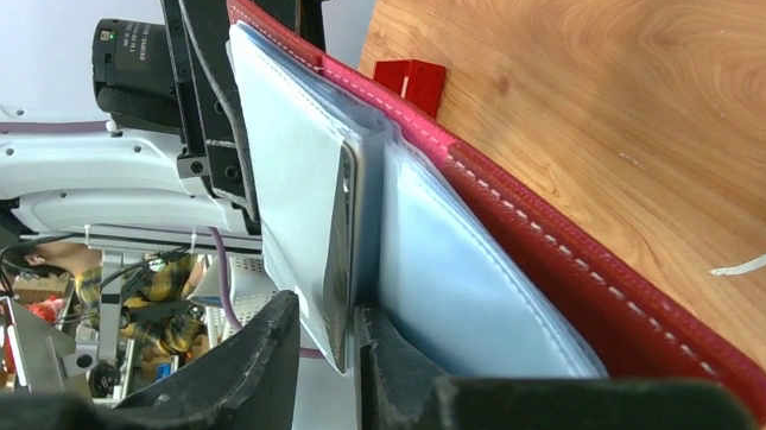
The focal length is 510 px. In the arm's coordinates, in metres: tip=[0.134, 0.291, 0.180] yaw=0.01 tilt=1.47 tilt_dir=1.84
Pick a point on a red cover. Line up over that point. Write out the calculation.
Red cover: at (649, 339)
Where the gripper would land: (720, 341)
Gap right in the image ≈ 0.083 m, after correcting for the viewing angle (in raw pixels, the point is left of the landing spot)
Gap up in the image ≈ -0.027 m
Image right, in the arm's axes = (cos(yaw), sin(yaw)) = (cos(0.01), sin(0.01)) = (1.000, 0.010)
Image up, in the arm's axes = (-sin(yaw), cos(yaw)) = (-0.010, 1.000)
Move = gap right * image right + gap up * image up = 0.083 * (1.000, 0.010) + (-0.027) * (-0.010, 1.000) = (0.083, -0.026) m
New position = tip + move = (0.134, 0.291) + (0.083, -0.026) = (0.217, 0.265) m
Length of the move = sqrt(0.083^2 + (-0.026)^2) = 0.087 m
Lined up before moving (within 0.02 m)? 0.087 >= 0.02, so no
